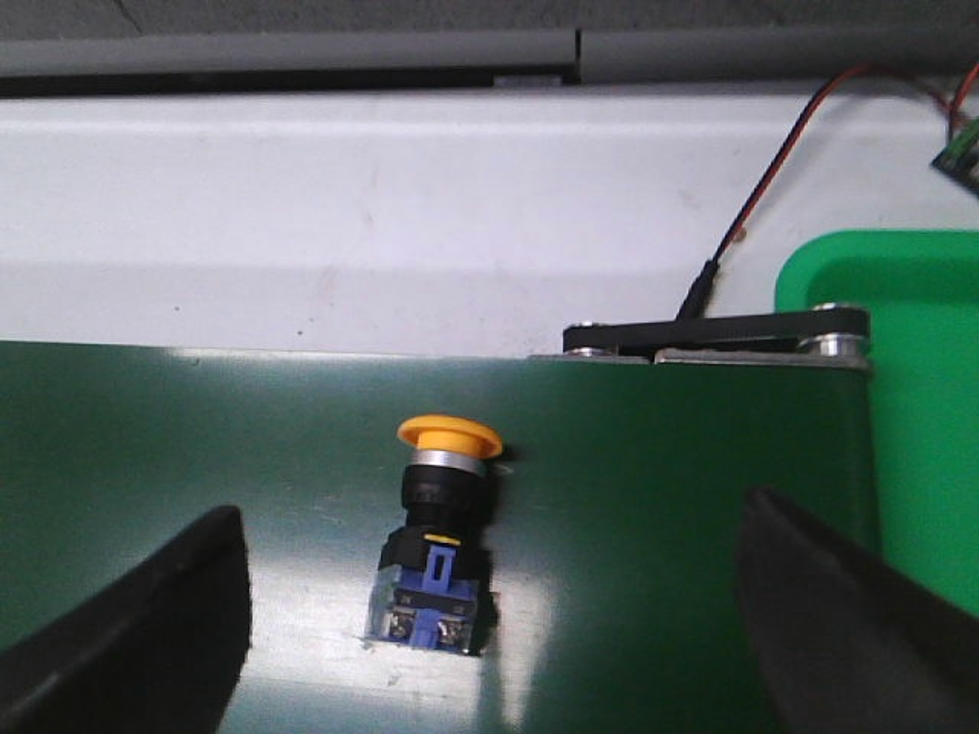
What's the horizontal direction, as seen in this image, that the small circuit board at pixel (956, 161) should be moved to line up with the gripper?
left

To open up space between the gripper and the green tray at pixel (915, 279), which way should the gripper move sideways?
left

In the image, should the small circuit board at pixel (956, 161) move up or down to reach the green tray at pixel (915, 279)?
down

